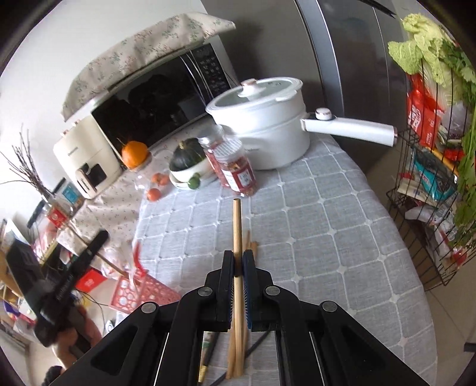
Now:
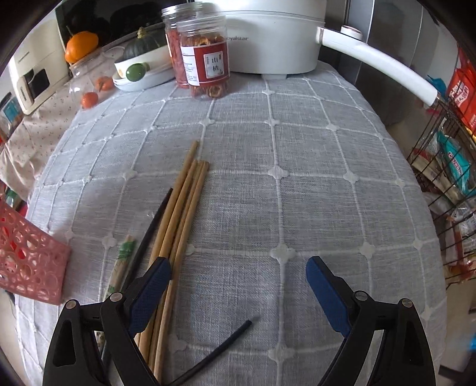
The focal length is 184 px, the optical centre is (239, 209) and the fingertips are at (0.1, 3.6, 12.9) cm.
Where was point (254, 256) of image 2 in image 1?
[284, 282]
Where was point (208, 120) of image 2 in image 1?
[250, 214]
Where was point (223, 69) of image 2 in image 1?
[251, 179]
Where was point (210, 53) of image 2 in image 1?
[241, 172]
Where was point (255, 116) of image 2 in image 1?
[276, 206]
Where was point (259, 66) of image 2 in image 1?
[272, 164]
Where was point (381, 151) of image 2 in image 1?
[355, 204]
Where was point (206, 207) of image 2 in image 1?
[259, 264]
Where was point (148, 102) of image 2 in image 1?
[206, 201]
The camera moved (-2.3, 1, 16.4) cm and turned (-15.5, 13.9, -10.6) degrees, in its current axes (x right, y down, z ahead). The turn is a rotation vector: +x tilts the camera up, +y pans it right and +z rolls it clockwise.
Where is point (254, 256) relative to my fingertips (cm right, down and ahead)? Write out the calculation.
Match in image 1: (284, 282)
Lens distortion: too large to triangulate
Depth by eye: about 12.2 cm
Right of the camera = (x - centre x) * depth / focal length = (254 - 239) * 12.2 / 184 = 1.0 cm
Down from the camera = (y - centre y) * depth / focal length = (256 - 209) * 12.2 / 184 = 3.1 cm
Offset = (right, down, depth) - fingertips = (1.0, 3.1, 12.2) - (0.1, 3.6, 12.9) = (0.9, -0.5, -0.7) cm
Between the fingers? yes
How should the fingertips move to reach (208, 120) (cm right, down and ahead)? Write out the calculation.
Match in image 1: (250, 214)
Lens distortion: too large to triangulate
Depth by eye: about 18.9 cm
Right of the camera: about -3.5 cm
Down from the camera: about -10.1 cm
Offset = (right, down, depth) - fingertips = (-3.5, -10.1, 18.9) - (0.1, 3.6, 12.9) = (-3.6, -13.7, 6.0) cm
Between the fingers? no
